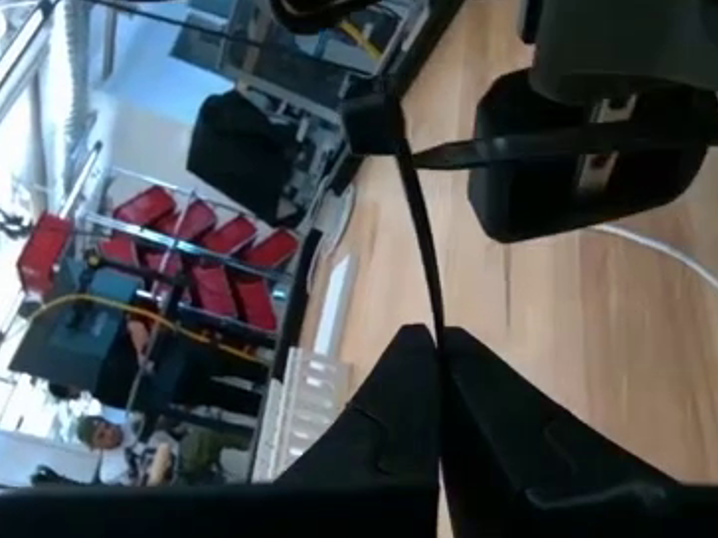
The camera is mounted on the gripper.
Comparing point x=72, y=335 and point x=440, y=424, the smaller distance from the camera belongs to point x=440, y=424.
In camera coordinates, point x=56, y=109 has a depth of 361 centimetres.
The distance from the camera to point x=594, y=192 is 17 centimetres.
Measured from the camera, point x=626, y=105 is 14 centimetres away.
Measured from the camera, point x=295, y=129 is 310 centimetres away.
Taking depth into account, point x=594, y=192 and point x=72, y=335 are 289 centimetres apart.
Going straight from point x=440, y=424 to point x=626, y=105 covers 10 centimetres.
